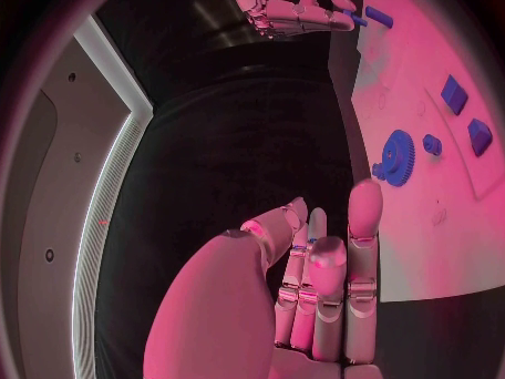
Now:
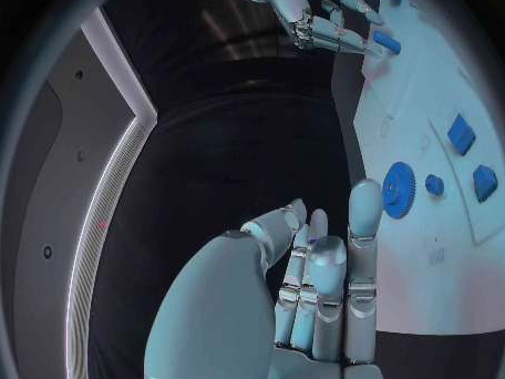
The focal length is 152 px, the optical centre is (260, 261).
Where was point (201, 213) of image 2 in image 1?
[201, 201]
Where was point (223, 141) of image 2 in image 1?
[220, 129]
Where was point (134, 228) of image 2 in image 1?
[135, 223]
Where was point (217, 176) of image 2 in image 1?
[216, 164]
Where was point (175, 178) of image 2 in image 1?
[174, 170]
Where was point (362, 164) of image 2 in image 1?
[362, 139]
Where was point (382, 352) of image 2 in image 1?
[389, 325]
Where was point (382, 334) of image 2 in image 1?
[388, 306]
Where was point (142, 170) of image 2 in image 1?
[140, 164]
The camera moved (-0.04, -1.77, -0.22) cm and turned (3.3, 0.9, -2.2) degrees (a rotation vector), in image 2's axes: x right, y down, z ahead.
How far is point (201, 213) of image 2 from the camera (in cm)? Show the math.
Match in image 1: (201, 201)
Lens distortion: too large to triangulate
Depth: about 75.4 cm
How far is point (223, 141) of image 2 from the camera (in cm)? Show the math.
Match in image 1: (220, 129)
Lens distortion: too large to triangulate
Depth: about 82.9 cm
